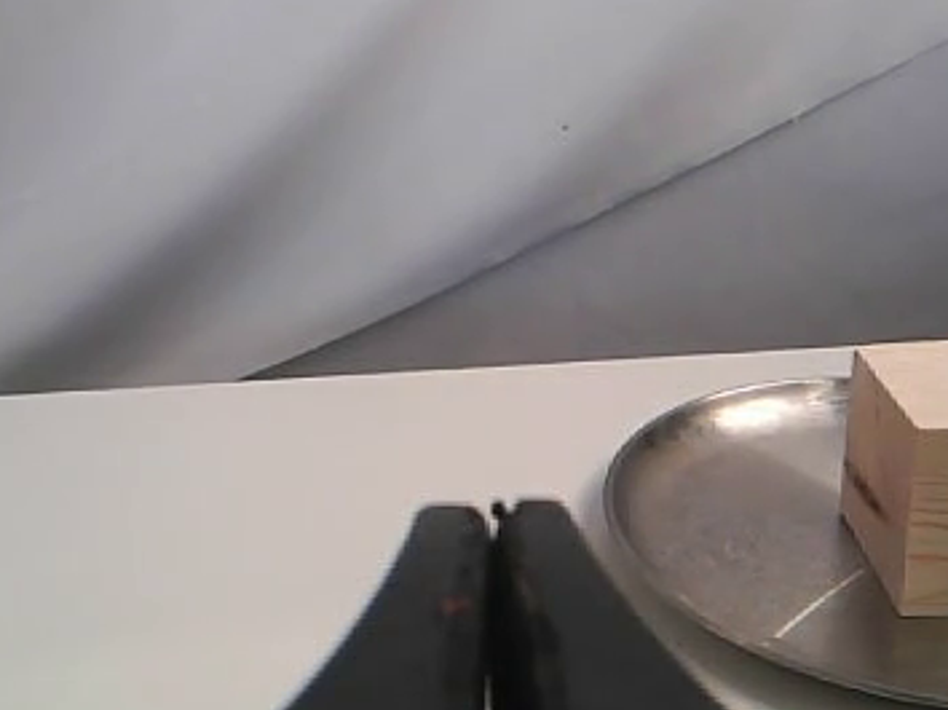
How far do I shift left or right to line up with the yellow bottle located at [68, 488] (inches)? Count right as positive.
yellow bottle not visible

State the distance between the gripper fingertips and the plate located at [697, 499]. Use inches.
13.9

